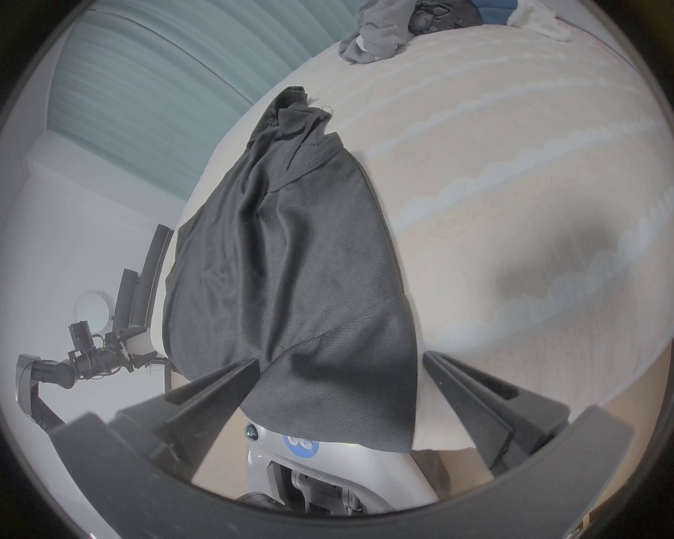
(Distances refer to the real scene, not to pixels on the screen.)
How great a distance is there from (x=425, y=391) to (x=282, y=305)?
10.6cm

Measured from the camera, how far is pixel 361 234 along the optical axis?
0.375ft

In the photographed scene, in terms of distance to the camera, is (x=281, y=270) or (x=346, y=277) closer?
(x=346, y=277)

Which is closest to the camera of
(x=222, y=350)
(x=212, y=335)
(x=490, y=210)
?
(x=490, y=210)

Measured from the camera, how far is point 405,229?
0.337 feet

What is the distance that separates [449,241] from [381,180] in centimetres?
6.8

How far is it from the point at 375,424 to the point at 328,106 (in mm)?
347

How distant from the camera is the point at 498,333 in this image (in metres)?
0.062

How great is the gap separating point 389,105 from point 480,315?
0.205 meters

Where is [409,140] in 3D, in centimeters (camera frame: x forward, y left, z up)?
(11.9, -5.8, 10.2)

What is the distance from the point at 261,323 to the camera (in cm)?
14.0

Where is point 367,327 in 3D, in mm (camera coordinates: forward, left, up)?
(90, -16, -30)

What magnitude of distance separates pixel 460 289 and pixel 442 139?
10.9 cm

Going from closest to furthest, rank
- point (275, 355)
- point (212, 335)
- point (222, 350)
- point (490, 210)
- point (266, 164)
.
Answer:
point (490, 210), point (275, 355), point (222, 350), point (212, 335), point (266, 164)

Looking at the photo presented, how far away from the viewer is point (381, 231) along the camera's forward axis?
107 millimetres

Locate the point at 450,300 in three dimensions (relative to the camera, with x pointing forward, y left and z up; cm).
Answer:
(7.9, -5.6, -1.5)

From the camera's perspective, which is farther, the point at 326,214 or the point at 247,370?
the point at 326,214

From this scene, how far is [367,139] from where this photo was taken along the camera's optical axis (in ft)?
0.476

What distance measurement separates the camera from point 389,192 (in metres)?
0.116

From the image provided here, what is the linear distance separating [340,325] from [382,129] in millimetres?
170

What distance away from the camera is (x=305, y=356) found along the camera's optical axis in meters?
0.101

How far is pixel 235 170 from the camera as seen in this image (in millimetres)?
323

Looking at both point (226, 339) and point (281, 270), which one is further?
point (226, 339)
